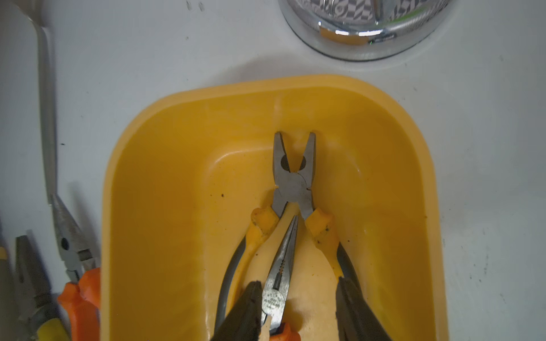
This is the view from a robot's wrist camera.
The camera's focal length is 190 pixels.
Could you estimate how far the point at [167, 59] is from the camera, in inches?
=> 7.1 in.
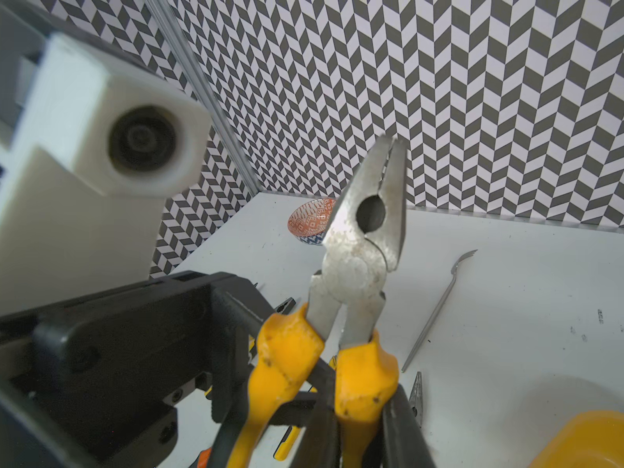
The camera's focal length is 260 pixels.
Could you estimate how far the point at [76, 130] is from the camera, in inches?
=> 2.7 in.
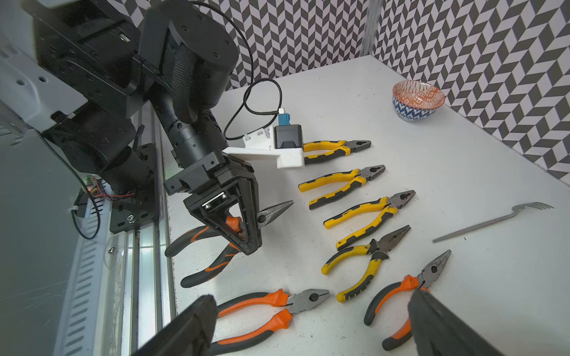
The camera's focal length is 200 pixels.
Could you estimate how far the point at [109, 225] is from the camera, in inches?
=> 13.0 in.
